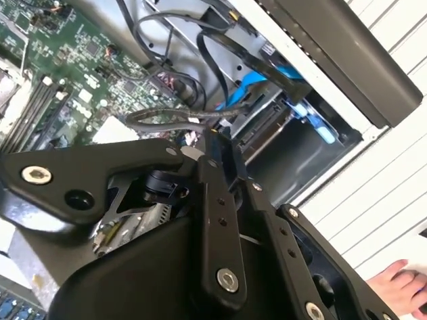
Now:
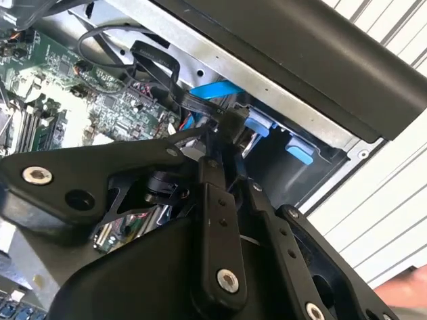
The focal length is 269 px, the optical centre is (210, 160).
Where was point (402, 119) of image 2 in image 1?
[402, 112]
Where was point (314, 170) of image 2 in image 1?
[327, 153]
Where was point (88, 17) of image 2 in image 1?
[155, 3]
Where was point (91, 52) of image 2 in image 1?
[121, 39]
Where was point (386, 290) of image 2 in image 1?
hidden
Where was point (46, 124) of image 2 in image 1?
[60, 98]
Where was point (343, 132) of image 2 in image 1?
[362, 117]
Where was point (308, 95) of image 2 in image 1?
[343, 85]
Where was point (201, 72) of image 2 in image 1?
[240, 67]
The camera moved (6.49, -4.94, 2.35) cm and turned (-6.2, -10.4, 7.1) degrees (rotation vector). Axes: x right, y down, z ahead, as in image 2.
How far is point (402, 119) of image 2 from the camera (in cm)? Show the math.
Match in image 1: (402, 112)
Lens distortion: small
Without the rotation = (402, 112) rotated by (6.2, 10.4, -7.1) degrees = (485, 38)
Disparity in x = 485 − 402 = 83 px
Pixels from centre = 485 − 210 = 275 px
Depth = (focal length × move right − pixels from centre × move ahead) ÷ disparity = (269 × 6.49 − 275 × 2.35) ÷ 83 = (1745.81 − 646.25) ÷ 83 = 1099.56 ÷ 83 = 13.2 cm
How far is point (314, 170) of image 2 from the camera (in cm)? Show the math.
Match in image 1: (327, 153)
Lens distortion: small
Without the rotation = (327, 153) rotated by (6.2, 10.4, -7.1) degrees = (389, 102)
Disparity in x = 389 − 314 = 75 px
Pixels from centre = 389 − 210 = 179 px
Depth = (focal length × move right − pixels from centre × move ahead) ÷ disparity = (269 × 6.49 − 179 × 2.35) ÷ 75 = (1745.81 − 420.65) ÷ 75 = 1325.16 ÷ 75 = 17.7 cm
